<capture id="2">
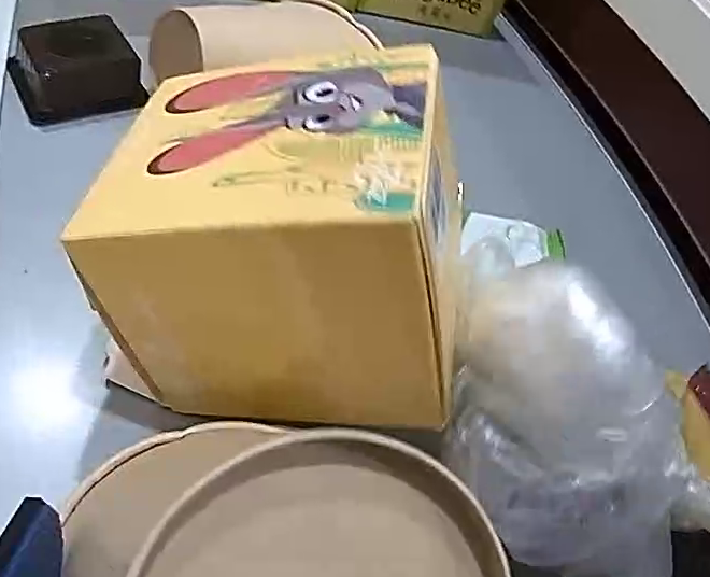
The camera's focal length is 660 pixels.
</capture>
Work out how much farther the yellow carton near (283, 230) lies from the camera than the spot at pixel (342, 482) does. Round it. 5 cm.
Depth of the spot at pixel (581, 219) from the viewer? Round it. 34 cm.
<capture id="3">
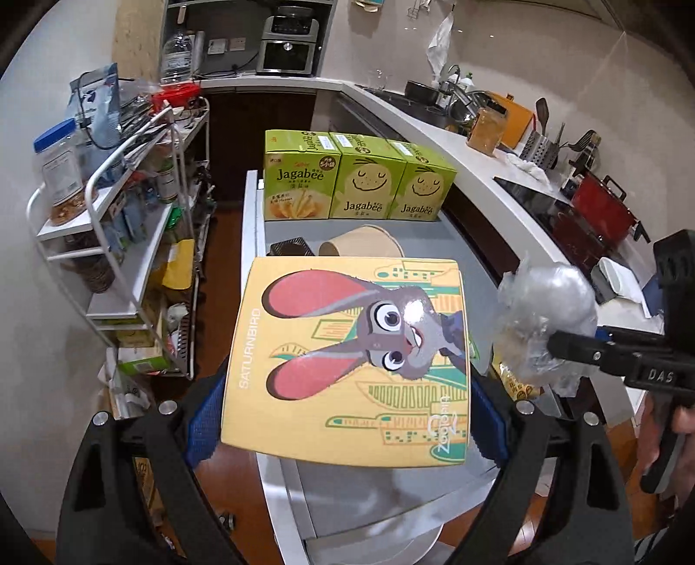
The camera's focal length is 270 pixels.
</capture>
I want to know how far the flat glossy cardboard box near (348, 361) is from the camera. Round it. 8 cm.
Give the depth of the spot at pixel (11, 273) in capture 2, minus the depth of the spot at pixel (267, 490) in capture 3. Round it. 5 cm.
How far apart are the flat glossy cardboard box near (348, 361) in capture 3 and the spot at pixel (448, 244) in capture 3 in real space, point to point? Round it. 40 cm.
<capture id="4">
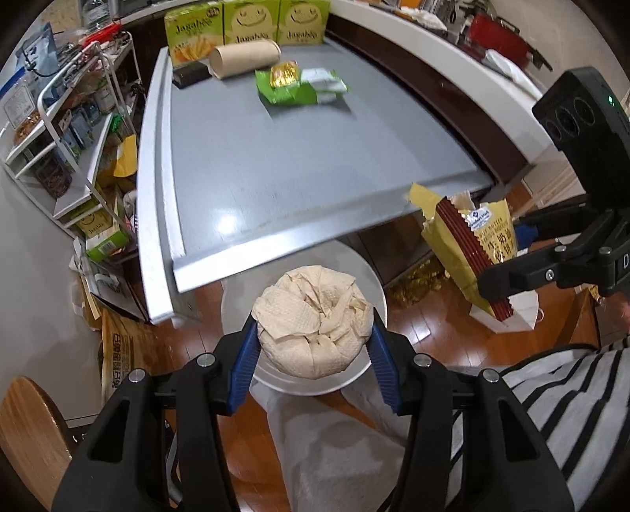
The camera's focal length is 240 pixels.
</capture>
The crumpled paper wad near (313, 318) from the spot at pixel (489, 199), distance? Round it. 31 cm.
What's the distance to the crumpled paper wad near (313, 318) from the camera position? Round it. 10 cm.
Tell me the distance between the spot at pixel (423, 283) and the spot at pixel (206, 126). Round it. 84 cm.
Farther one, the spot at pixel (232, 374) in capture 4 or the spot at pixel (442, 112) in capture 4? The spot at pixel (442, 112) in capture 4.
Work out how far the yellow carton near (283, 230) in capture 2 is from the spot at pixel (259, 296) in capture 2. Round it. 2 cm.
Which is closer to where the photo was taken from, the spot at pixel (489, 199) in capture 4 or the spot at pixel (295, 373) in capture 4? The spot at pixel (295, 373) in capture 4.
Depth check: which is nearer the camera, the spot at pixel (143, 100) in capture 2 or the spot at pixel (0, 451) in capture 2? The spot at pixel (0, 451) in capture 2.
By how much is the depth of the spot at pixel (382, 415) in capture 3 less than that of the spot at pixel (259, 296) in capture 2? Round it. 7 cm.
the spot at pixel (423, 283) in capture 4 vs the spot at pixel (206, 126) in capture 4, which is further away The spot at pixel (423, 283) in capture 4.
